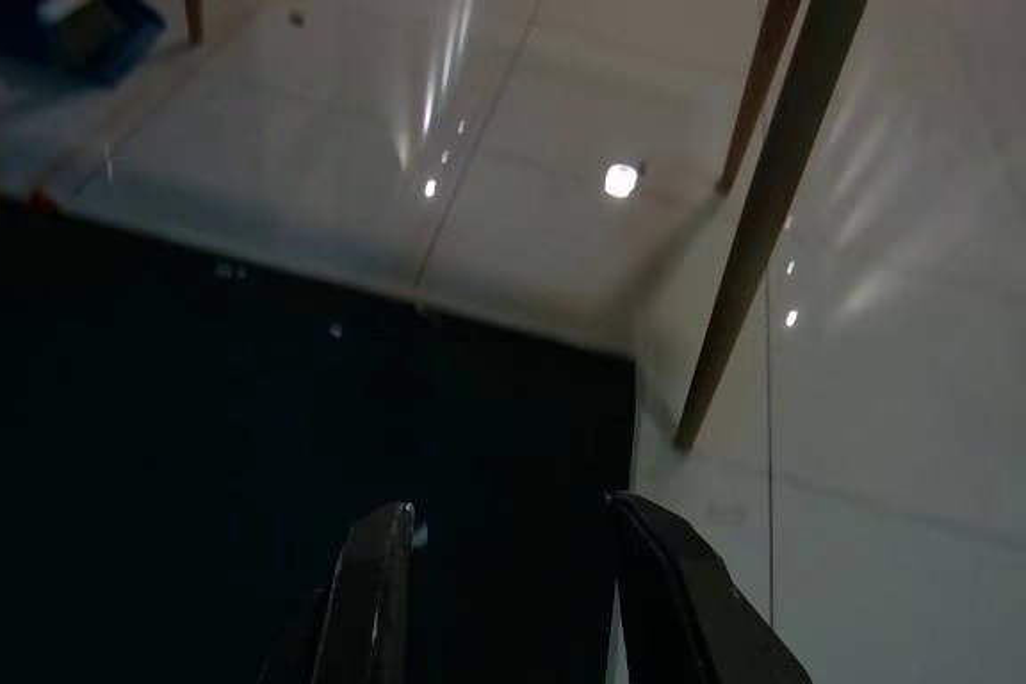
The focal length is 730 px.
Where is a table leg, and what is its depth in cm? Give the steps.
Pixel: (768, 198)
Edge pixels: (742, 213), (782, 228)
Apparent span = √((782 − 742)² + (228 − 213)²) = 43 px
Physical span ≈ 4.5 cm
Depth = focal length × physical span / apparent span = 730 × 4.5 / 43 = 76.4 cm
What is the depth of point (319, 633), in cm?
8.0
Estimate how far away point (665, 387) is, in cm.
107.2
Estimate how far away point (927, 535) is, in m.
0.989
